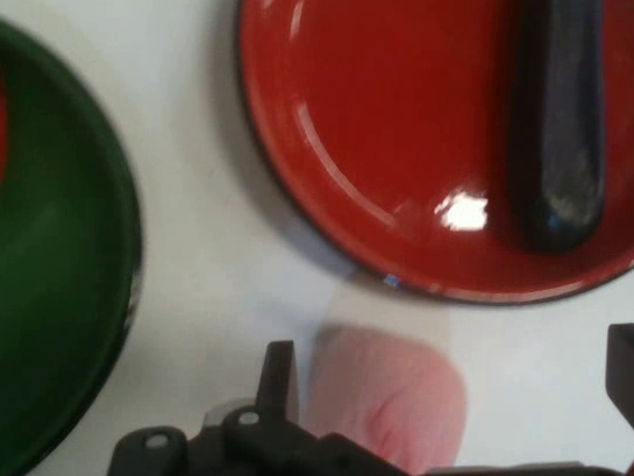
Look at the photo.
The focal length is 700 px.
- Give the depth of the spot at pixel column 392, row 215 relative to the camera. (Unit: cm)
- approx. 34.7 cm
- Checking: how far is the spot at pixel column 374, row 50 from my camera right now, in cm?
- approx. 35.7 cm
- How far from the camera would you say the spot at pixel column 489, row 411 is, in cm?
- approx. 34.9 cm
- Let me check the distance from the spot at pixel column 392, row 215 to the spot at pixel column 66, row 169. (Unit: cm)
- approx. 15.7 cm
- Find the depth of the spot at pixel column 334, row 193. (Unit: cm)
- approx. 34.2 cm
